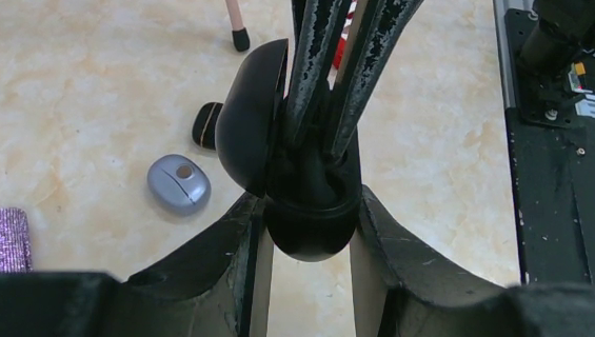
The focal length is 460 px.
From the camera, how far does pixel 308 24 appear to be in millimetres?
91

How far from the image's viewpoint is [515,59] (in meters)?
0.56

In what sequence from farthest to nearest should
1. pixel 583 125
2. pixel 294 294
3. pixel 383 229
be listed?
pixel 583 125 > pixel 294 294 > pixel 383 229

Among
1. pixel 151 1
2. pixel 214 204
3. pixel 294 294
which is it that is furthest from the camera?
pixel 151 1

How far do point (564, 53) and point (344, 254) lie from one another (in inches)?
13.74

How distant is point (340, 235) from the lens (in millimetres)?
110

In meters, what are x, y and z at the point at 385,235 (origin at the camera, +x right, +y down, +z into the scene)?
(0.019, 0.014, 0.098)

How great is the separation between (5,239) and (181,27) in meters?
0.31

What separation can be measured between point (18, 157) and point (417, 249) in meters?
0.47

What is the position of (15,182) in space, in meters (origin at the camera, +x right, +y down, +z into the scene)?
(-0.269, 0.013, 0.440)

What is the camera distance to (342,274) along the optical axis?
42.2 centimetres

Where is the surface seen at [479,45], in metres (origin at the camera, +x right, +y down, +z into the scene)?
(0.242, -0.163, 0.586)

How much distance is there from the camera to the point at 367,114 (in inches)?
20.27

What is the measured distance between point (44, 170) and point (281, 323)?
272 mm

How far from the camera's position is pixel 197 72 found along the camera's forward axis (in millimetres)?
525

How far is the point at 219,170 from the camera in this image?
466 millimetres

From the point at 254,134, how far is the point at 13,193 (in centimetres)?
42.0

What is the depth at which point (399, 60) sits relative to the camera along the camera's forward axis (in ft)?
1.84

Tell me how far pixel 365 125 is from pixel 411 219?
117mm

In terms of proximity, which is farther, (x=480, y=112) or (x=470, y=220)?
(x=480, y=112)

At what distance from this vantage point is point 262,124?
0.11m

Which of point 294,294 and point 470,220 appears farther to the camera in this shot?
point 470,220

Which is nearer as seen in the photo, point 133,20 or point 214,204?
point 214,204
